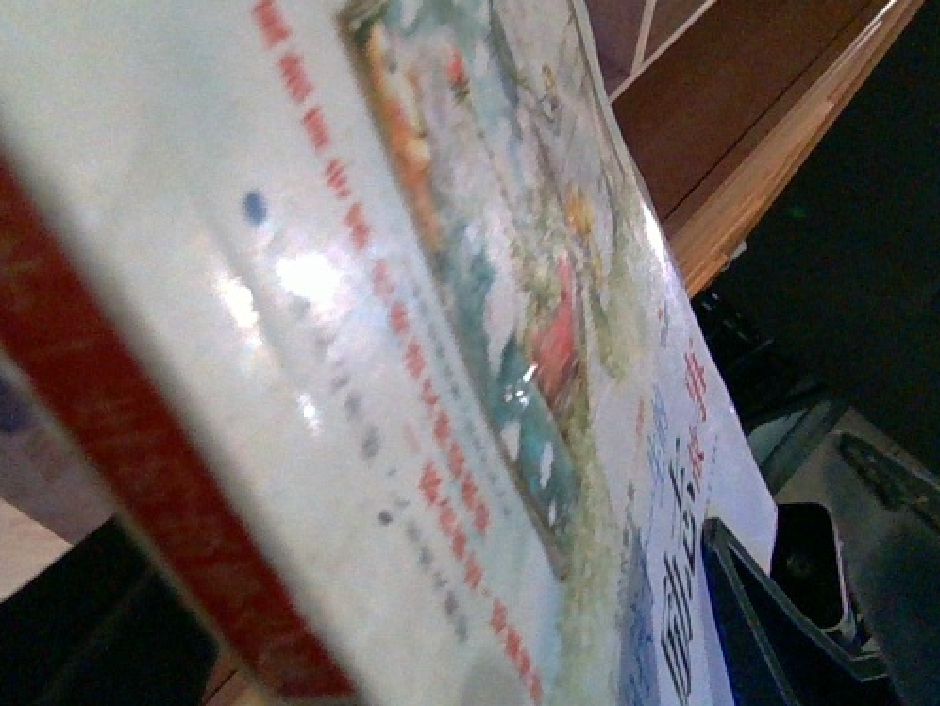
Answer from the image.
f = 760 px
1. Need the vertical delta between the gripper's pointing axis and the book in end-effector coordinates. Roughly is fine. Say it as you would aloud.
up by five centimetres
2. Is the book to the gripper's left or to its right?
left
